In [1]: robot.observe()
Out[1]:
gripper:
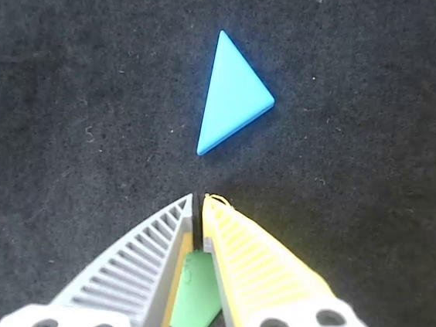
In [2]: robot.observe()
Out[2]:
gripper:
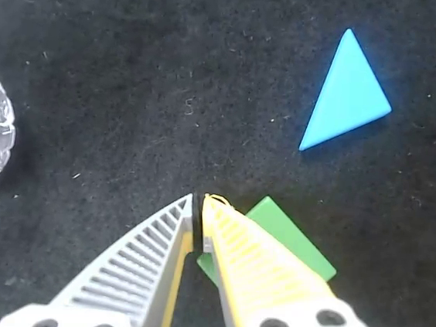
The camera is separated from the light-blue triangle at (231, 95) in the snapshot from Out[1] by 4.9 inches.
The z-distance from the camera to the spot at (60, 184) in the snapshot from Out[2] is 5.4 inches.
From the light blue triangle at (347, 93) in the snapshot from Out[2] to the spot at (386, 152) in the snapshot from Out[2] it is 1.1 inches.
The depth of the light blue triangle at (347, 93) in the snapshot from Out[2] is 4.8 inches.
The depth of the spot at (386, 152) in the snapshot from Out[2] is 5.1 inches.
